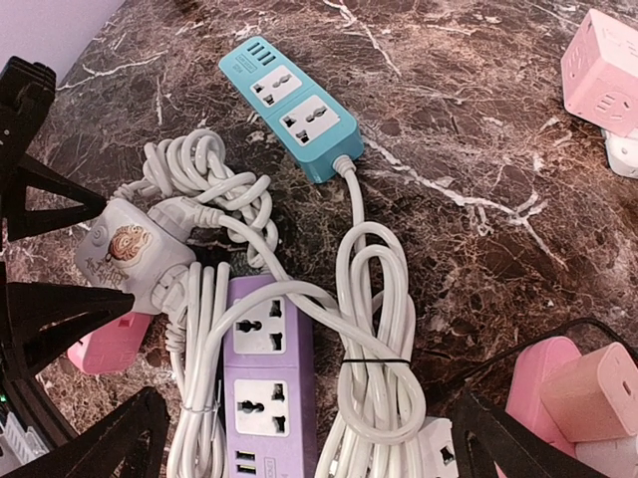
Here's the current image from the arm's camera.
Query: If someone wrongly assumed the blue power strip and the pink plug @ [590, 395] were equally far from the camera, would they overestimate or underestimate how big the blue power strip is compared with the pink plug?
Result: Underestimate.
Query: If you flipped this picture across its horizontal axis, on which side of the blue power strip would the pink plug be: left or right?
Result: Right.
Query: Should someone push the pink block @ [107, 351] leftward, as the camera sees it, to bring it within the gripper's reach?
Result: No.
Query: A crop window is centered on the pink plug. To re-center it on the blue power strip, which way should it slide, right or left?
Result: Left.
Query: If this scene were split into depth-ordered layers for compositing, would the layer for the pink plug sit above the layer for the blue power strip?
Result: Yes.
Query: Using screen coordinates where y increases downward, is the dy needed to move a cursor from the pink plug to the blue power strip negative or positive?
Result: Negative.
